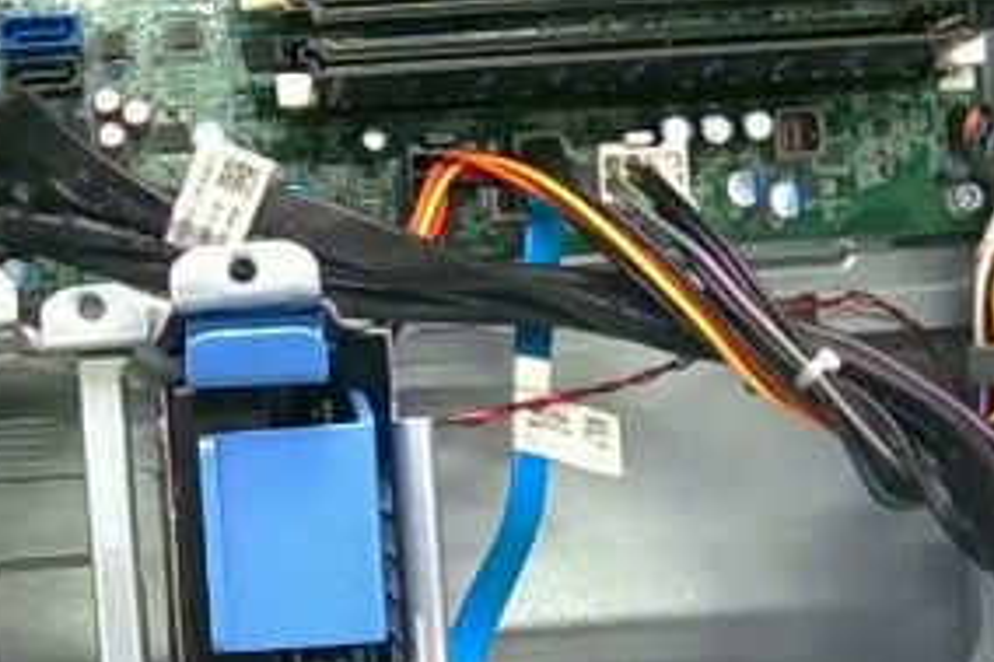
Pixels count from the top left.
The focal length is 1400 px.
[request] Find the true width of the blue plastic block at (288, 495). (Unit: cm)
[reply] 2.1 cm
